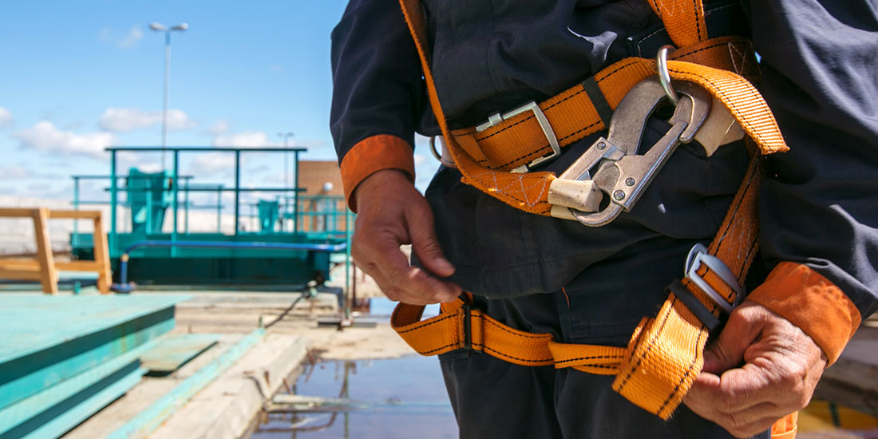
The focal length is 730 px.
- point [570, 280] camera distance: 85.5 cm.
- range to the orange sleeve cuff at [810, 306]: 69.2 cm.
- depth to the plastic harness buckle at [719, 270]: 76.2 cm.
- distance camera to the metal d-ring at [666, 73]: 77.3 cm.
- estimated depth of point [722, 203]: 80.9 cm.
